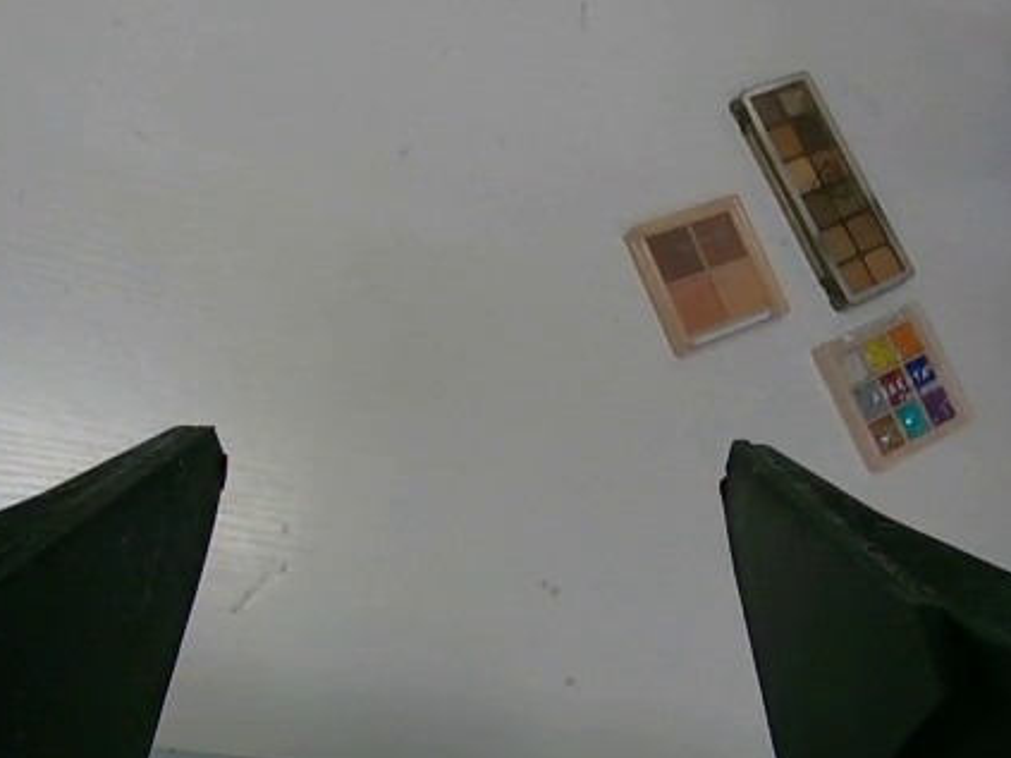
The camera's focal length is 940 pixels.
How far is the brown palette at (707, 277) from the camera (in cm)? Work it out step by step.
True size ≈ 6.5 cm
Endpoints: (680, 213), (731, 331)
Size in the image = √((731 - 680)² + (331 - 213)²) = 129 px
Depth = focal length · true size / size in the image = 940 · 6.5 / 129 = 47.4 cm
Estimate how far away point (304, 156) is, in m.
0.429
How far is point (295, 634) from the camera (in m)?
0.378
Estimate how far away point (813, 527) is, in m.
0.106
